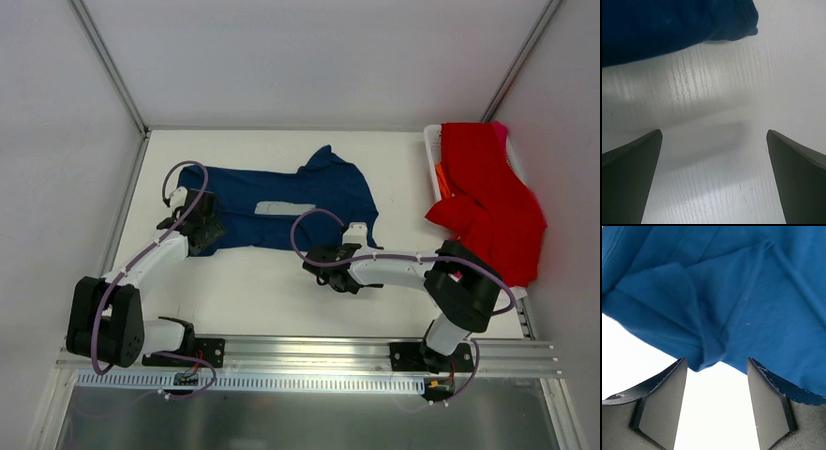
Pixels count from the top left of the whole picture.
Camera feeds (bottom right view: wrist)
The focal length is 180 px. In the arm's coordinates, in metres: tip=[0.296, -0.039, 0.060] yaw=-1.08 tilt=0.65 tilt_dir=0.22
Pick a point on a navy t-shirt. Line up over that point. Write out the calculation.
Navy t-shirt: pixel (708, 296)
Going straight down, the gripper lands at: (708, 346)
Gap right in the image ≈ 0.001 m
Gap up in the image ≈ 0.051 m
Image right, in the arm's axes = (cos(yaw), sin(yaw)) = (cos(-1.08), sin(-1.08)) = (0.471, -0.882)
Image up, in the arm's axes = (-sin(yaw), cos(yaw)) = (0.882, 0.471)
Move = gap right × image right + gap up × image up = 0.001 × (0.471, -0.882) + 0.051 × (0.882, 0.471) = (0.045, 0.023) m
New position = tip + move = (0.296, -0.039) + (0.045, 0.023) = (0.341, -0.016) m
Distance to move = √(0.045² + 0.023²) = 0.051 m
Lined up before moving (within 0.02 m)? 0.051 ≥ 0.02, so no
